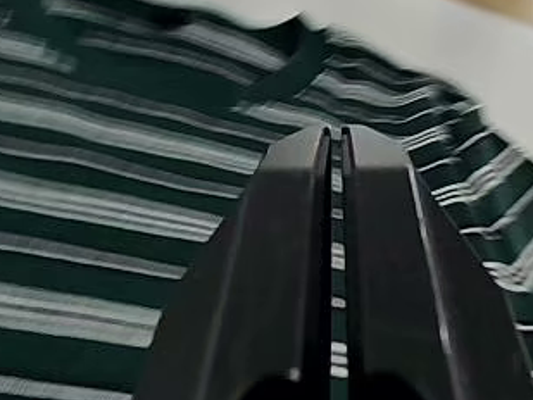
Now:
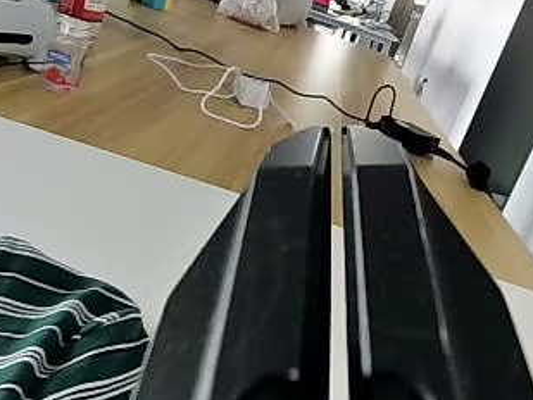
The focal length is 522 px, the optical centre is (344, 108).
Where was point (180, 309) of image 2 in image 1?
on the gripper
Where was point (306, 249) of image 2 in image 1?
on the gripper
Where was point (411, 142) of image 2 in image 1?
out of view
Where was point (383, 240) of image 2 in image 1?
on the gripper
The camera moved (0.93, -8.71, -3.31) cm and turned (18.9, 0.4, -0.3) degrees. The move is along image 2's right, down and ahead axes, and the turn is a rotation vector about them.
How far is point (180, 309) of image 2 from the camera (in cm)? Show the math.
Same point in image 1: it moves with the camera, so can't triangulate
Estimated depth ≈ 6.1 cm
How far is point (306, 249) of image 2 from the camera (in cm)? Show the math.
Same point in image 1: it moves with the camera, so can't triangulate
Estimated depth ≈ 6.4 cm
